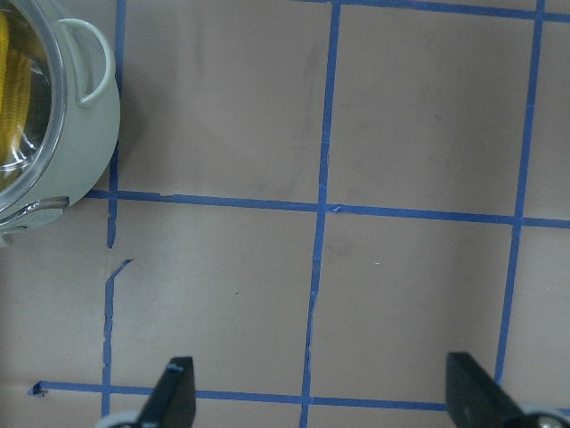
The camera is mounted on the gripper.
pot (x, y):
(63, 148)
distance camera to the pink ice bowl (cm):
no pink ice bowl visible
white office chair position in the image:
not in view
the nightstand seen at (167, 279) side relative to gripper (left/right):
nightstand not visible
